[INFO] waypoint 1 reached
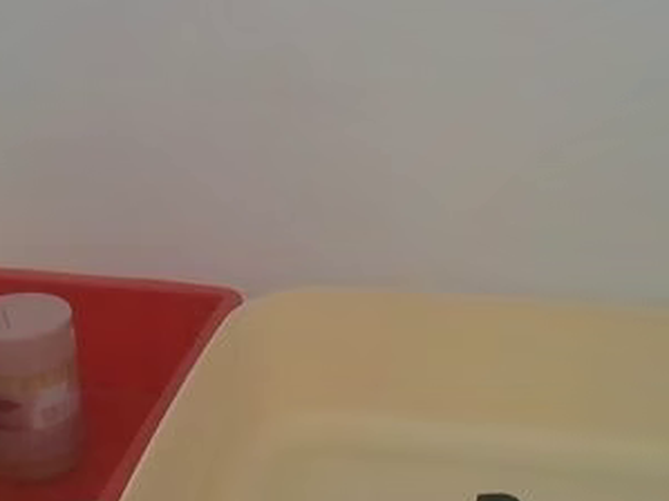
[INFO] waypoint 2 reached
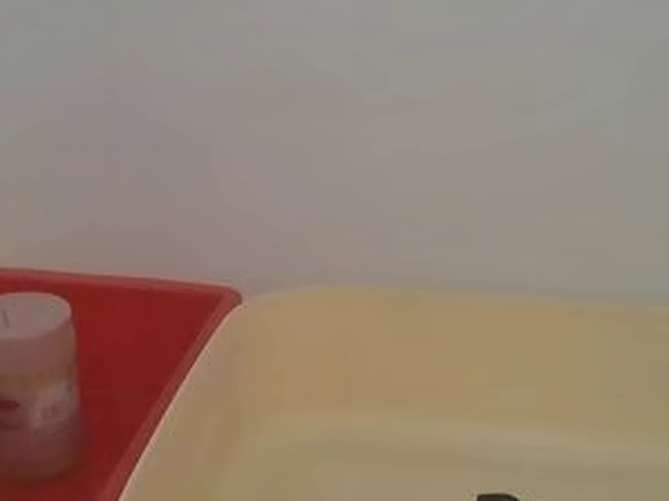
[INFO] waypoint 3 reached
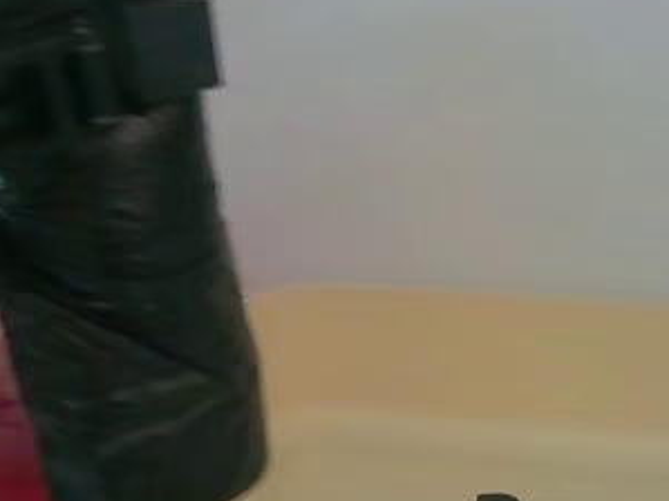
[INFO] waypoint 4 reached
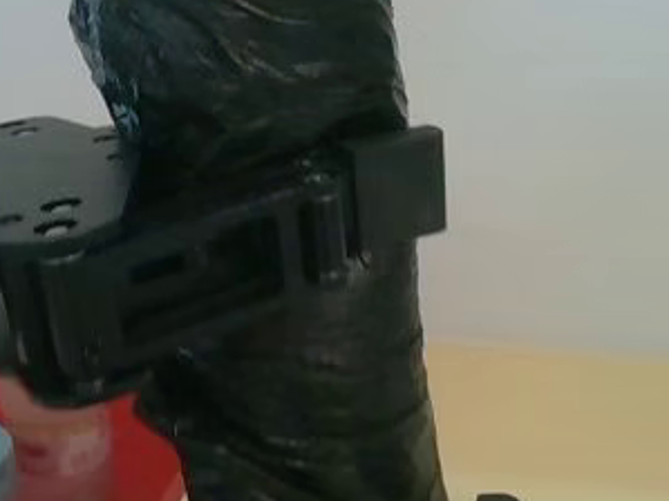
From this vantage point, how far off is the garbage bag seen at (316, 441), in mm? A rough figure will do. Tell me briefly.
150 mm.
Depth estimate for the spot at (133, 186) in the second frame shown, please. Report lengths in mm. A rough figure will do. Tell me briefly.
The camera is 527 mm from the spot at (133, 186) in the second frame shown.
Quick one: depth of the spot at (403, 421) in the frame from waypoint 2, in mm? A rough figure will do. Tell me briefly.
451 mm from the camera.
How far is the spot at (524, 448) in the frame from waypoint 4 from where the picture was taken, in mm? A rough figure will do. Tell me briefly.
It's about 439 mm away.
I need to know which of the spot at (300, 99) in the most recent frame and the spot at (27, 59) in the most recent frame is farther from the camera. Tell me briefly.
The spot at (27, 59) in the most recent frame is further.
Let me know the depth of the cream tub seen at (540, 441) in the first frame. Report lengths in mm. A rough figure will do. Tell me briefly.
444 mm, roughly.
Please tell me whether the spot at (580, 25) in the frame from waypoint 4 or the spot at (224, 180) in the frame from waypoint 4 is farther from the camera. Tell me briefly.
The spot at (580, 25) in the frame from waypoint 4 is farther.
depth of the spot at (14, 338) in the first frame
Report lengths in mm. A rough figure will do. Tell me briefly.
It's about 373 mm away.
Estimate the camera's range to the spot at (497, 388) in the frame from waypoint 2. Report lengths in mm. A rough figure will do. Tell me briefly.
The depth is 448 mm.
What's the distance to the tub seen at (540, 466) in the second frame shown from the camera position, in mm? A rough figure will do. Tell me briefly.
Its depth is about 428 mm.
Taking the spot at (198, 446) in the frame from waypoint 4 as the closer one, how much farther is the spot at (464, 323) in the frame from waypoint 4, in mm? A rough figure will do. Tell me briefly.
361 mm.
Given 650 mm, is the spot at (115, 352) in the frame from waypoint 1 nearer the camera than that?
yes
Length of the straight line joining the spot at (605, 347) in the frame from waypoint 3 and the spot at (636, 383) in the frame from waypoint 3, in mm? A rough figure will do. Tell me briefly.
My estimate is 24 mm.
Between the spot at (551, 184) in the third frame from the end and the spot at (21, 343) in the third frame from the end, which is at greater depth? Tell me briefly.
The spot at (551, 184) in the third frame from the end lies farther out.
